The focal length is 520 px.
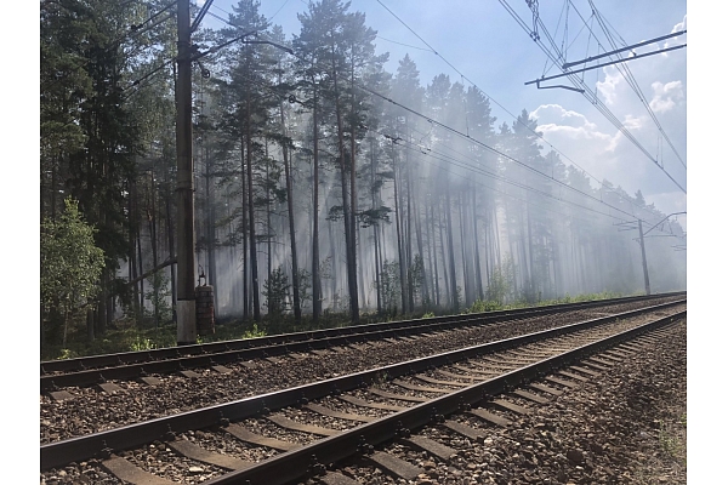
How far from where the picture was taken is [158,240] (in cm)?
3212

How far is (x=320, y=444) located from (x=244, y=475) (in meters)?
0.69

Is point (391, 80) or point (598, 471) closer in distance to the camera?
point (598, 471)

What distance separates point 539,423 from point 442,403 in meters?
0.97

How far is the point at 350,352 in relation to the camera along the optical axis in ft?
31.9

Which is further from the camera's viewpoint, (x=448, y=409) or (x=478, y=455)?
(x=448, y=409)

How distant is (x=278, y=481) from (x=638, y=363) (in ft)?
25.7

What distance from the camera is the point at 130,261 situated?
83.8ft

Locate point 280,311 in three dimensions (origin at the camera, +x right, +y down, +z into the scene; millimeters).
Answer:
(-3953, 3261, 24688)

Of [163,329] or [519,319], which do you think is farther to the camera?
[163,329]

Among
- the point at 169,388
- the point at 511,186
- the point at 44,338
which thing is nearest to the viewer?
the point at 169,388

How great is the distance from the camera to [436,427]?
5027 mm

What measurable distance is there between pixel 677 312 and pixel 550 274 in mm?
43021

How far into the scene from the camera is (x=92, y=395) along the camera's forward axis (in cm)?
616

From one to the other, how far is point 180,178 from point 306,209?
2765 centimetres

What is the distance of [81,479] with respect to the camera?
3.76 metres

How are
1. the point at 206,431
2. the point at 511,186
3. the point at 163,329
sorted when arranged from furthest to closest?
1. the point at 511,186
2. the point at 163,329
3. the point at 206,431

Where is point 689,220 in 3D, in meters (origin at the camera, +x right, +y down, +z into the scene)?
(2.69, -0.19, 4.29)

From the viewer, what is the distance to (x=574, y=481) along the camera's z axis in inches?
159

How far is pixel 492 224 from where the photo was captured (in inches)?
2000

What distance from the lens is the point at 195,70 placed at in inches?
818

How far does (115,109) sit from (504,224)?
1494 inches

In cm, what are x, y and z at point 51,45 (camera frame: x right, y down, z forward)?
(-734, -463, 1220)
